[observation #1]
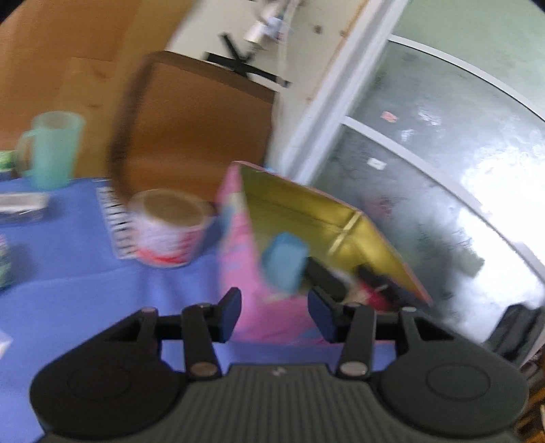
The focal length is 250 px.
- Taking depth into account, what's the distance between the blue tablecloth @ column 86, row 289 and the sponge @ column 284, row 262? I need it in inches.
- 8.3 in
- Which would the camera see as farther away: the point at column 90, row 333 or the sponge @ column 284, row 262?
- the sponge @ column 284, row 262
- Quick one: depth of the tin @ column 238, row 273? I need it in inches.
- 9.0 in
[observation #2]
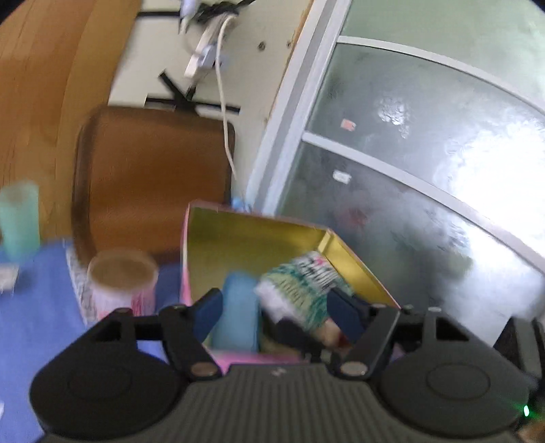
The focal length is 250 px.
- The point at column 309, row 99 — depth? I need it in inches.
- 21.0 in
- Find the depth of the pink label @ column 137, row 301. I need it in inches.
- 9.0 in
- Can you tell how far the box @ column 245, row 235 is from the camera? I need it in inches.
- 19.0 in
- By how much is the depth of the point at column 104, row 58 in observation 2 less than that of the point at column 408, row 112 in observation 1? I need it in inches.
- 7.9 in
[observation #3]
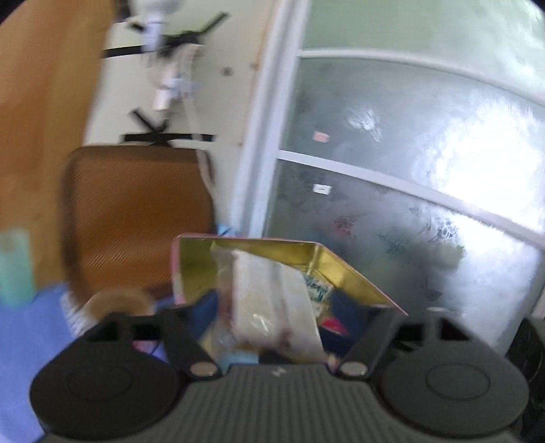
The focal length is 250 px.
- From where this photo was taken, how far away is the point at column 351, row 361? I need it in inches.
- 2.4 in
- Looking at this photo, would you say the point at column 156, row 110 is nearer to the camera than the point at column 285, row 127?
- yes
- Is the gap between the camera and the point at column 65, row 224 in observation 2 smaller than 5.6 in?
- no
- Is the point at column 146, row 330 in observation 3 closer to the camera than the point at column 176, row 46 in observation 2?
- yes
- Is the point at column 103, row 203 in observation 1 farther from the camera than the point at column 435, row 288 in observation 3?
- no
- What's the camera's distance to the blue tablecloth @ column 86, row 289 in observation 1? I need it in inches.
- 6.7 in
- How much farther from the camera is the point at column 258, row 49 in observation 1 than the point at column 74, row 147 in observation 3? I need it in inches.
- 4.2 in
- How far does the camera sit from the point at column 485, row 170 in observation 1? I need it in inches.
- 14.4 in
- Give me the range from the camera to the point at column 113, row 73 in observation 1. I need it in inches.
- 11.1 in
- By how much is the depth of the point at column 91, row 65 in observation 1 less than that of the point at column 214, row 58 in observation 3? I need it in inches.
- 8.5 in
